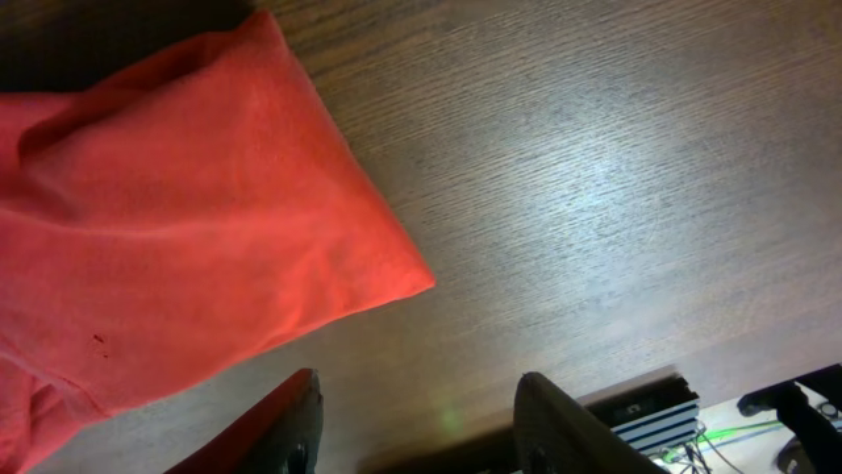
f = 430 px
Where in the image can you see the black ridged box? Don't guess: give skip if it isn't shown.
x=651, y=411

